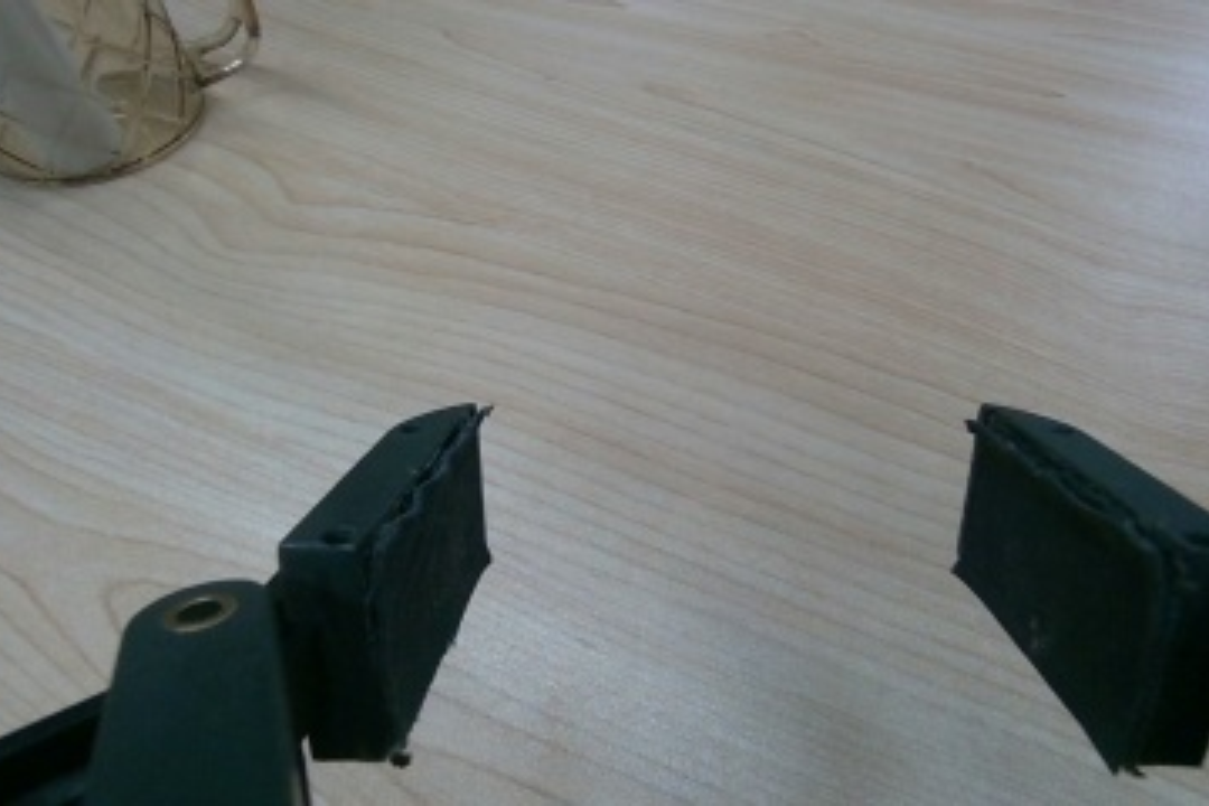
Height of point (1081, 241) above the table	0.000 metres
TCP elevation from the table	0.049 metres
